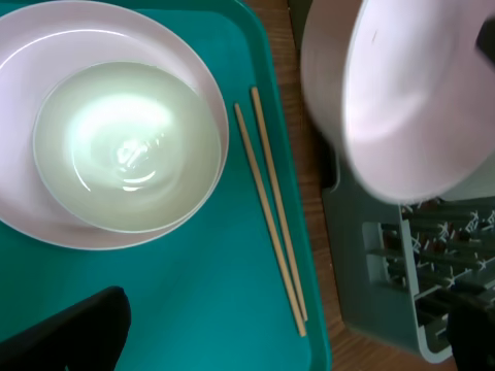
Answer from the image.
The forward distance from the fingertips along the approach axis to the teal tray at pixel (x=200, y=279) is 6.2 inches.
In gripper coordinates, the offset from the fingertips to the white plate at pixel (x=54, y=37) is 6.8 inches left, 2.5 inches up and 7.7 inches forward.
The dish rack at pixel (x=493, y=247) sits 15.4 inches from the camera.
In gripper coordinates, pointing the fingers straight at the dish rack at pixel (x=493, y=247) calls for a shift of 9.5 inches right and 6.5 inches down.
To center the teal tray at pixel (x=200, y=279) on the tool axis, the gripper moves 3.1 inches left and 5.2 inches down.
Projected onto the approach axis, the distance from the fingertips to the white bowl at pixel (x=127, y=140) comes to 7.3 inches.
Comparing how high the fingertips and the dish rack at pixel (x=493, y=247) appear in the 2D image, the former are lower.
